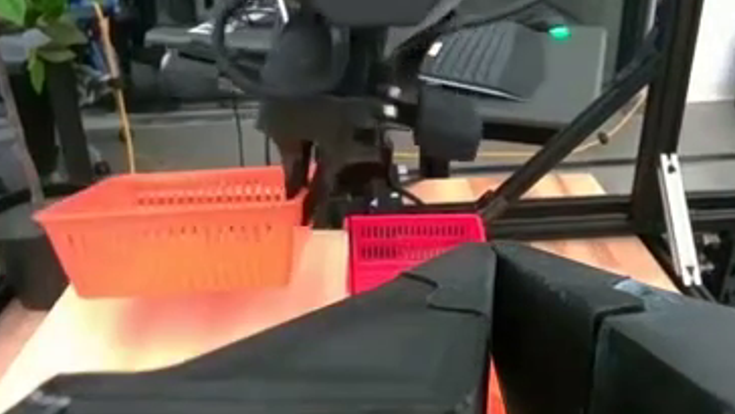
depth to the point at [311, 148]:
15.6 in
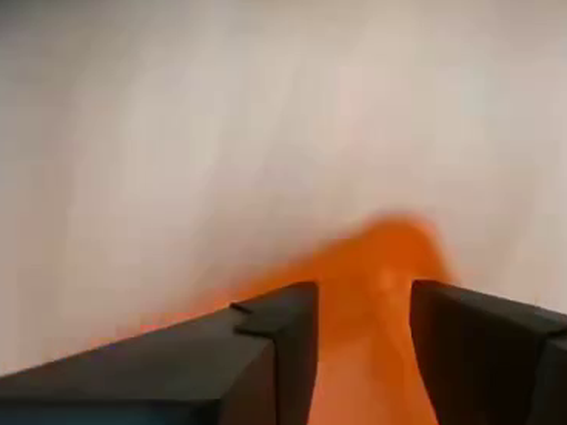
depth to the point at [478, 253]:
5.6 in
